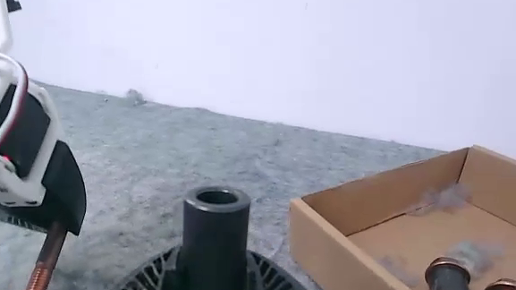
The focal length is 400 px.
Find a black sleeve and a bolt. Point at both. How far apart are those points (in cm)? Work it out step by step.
Black sleeve: pixel (214, 250), depth: about 11.2 cm
Bolt: pixel (40, 275), depth: about 20.1 cm
Gap in the image plane: about 9.3 cm
Depth gap = 20.1 - 11.2 = 8.9 cm
Distance = sqrt(gap in the image plane^2 + depth gap^2) = sqrt(9.3^2 + 8.9^2) = 12.9 cm
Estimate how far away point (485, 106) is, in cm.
35.9
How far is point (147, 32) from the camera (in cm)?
47.4
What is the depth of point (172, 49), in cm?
47.0
